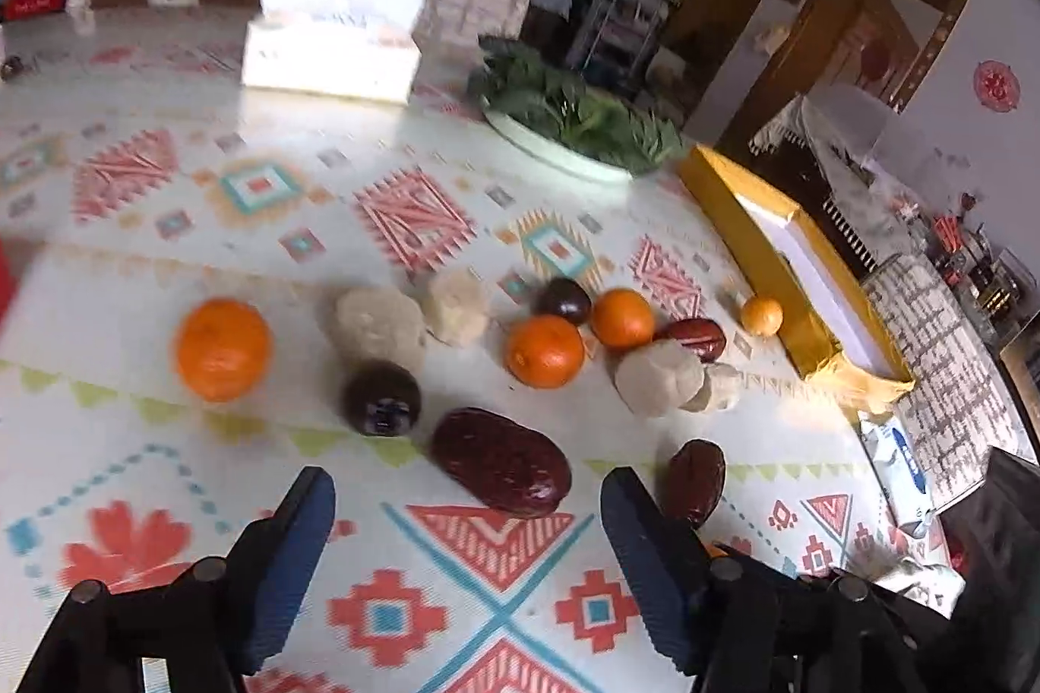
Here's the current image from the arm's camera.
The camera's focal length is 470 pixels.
What's the grasp width for the wrinkled date @ <501, 460> (centimeters)?
Answer:
Somewhere near 3.0 cm.
From end to end, how long is the wrinkled date @ <501, 460> (centimeters)?
Answer:
5.1 cm.
what depth is the wrinkled date @ <501, 460> at
I need it in centimeters.
Answer:
15.2 cm or so.
From where this photo was taken, how far away is the orange @ <223, 347> (centimeters)?
Answer:
Roughly 13.7 cm.
